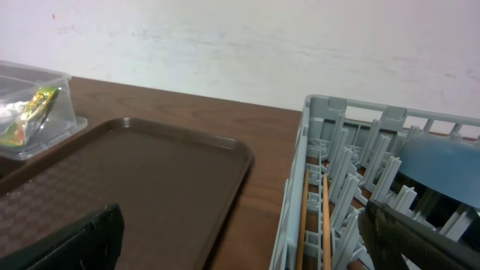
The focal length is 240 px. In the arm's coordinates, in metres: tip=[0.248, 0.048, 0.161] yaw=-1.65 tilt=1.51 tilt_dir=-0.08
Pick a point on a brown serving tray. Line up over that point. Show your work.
Brown serving tray: pixel (167, 169)
Going straight down, the gripper lands: below the image
Gap right in the image ≈ -0.105 m
Gap up in the image ≈ 0.238 m
Image right, in the arm's axes = (cos(yaw), sin(yaw)) = (cos(-1.65), sin(-1.65)) = (-0.079, -0.997)
Image up, in the arm's axes = (-sin(yaw), cos(yaw)) = (0.997, -0.079)
Move = gap right × image right + gap up × image up = -0.105 × (-0.079, -0.997) + 0.238 × (0.997, -0.079) = (0.246, 0.086) m
Goal = tip + move = (0.248, 0.048) + (0.246, 0.086) = (0.494, 0.134) m
Distance to move = √(0.246² + 0.086²) = 0.261 m
Lined up already (within 0.02 m)? 0.261 ≥ 0.02, so no
